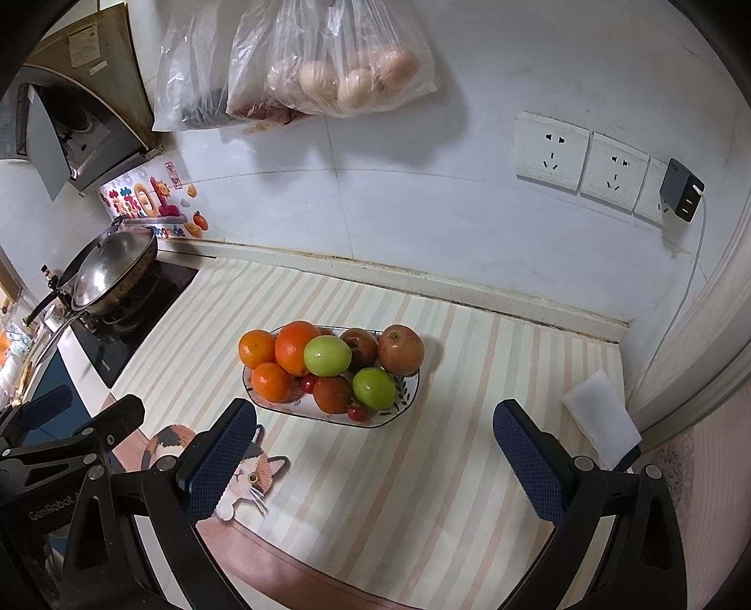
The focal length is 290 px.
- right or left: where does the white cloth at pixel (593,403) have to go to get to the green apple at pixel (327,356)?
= left
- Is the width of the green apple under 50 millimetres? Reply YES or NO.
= NO.
